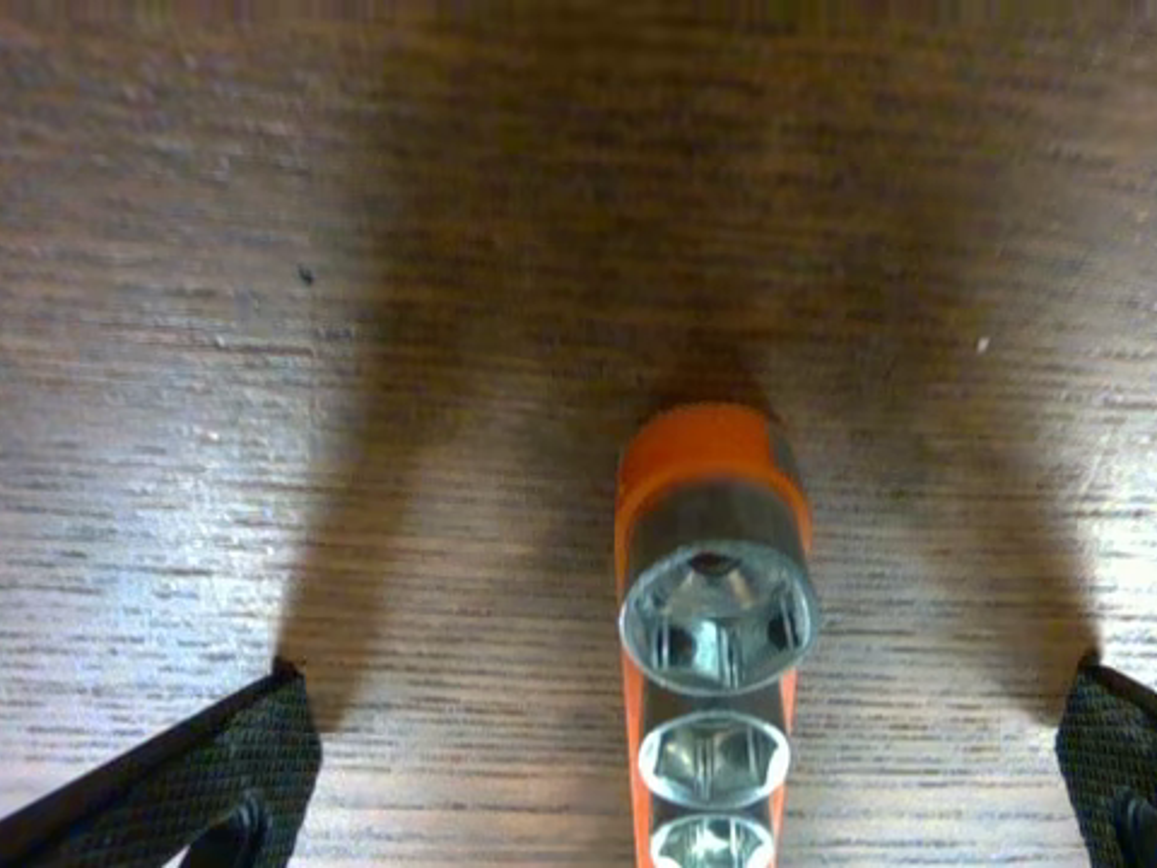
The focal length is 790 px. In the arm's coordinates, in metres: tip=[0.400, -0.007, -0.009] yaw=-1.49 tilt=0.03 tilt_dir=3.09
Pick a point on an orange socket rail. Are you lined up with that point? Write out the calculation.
Orange socket rail: at (702, 437)
Spot straight below the gripper: (685, 712)
Error right in the image ≈ 0.001 m
Error up in the image ≈ 0.040 m
Image right, in the arm's axes = (cos(yaw), sin(yaw)) = (cos(-1.49), sin(-1.49)) = (0.081, -0.997)
Image up, in the arm's axes = (-sin(yaw), cos(yaw)) = (0.997, 0.081)
Move = error right · image right + error up · image up = 0.001 · (0.081, -0.997) + 0.040 · (0.997, 0.081) = (0.040, 0.002) m
New position = tip + move = (0.400, -0.007) + (0.040, 0.002) = (0.440, -0.005) m
Length of the move = √(0.040² + 0.002²) = 0.040 m
Lined up (within 0.02 m)? 0.040 ≥ 0.02, so no
